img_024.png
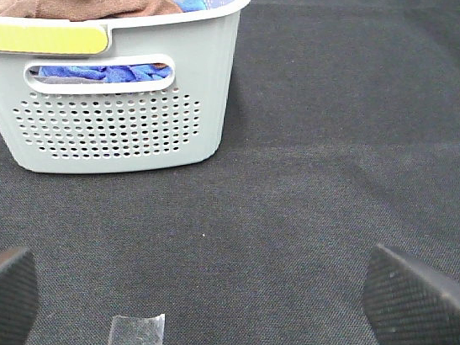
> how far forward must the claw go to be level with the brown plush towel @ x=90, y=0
0.423 meters
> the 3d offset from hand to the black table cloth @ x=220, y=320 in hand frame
0.019 meters to the right, 0.180 meters down and 0.188 meters forward
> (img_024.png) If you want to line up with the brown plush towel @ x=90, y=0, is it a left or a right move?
Left
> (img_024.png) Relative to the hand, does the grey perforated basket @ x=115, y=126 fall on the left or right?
Left
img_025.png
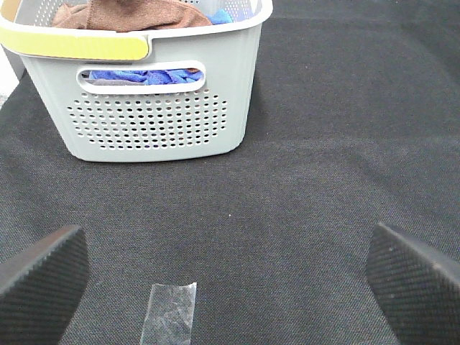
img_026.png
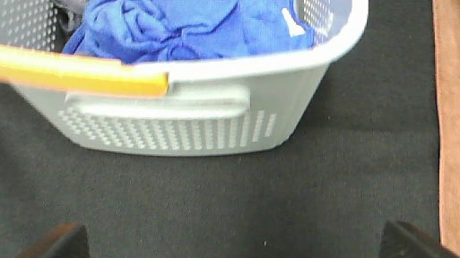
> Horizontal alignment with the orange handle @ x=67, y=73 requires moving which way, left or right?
Left
